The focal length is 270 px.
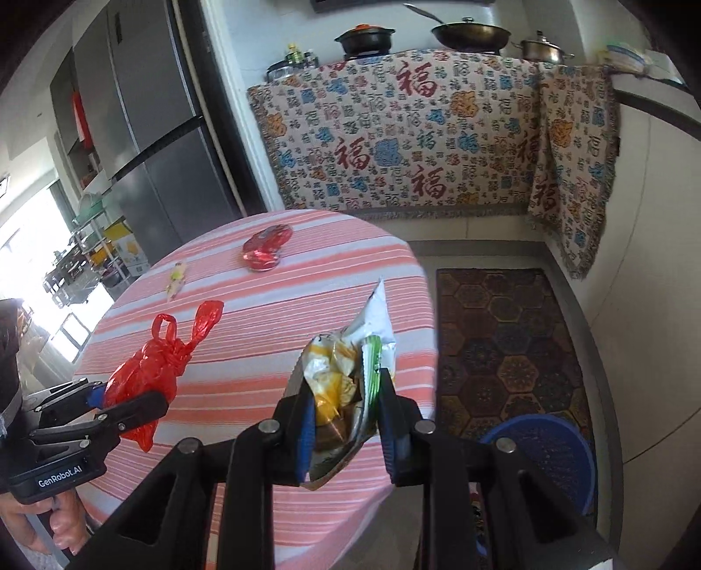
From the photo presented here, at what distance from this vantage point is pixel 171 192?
938mm

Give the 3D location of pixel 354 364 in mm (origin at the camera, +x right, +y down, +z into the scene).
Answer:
(3, 23, 101)

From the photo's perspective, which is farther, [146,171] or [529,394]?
[146,171]

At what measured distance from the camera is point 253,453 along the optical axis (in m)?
0.060

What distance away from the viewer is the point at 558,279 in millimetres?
787

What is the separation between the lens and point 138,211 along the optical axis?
3.423ft

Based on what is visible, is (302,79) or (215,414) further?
(302,79)

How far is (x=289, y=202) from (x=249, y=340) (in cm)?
79.6

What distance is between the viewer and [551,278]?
836mm

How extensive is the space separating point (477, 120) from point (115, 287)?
2472 millimetres

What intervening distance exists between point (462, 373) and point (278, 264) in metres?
0.565

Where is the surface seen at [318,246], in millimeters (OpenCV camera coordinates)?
(-43, -91, 417)

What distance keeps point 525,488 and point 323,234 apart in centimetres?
43.5

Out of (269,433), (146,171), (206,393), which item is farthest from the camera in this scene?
(146,171)

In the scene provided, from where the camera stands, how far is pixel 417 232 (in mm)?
973

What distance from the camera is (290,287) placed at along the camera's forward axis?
0.351 m

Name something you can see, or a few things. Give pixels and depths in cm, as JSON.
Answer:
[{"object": "fridge", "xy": [144, 144], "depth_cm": 76.5}, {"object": "blue basket bin", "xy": [552, 456], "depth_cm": 34.5}, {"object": "patterned rug", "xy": [499, 341], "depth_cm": 71.7}]

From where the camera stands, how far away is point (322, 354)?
0.341 ft
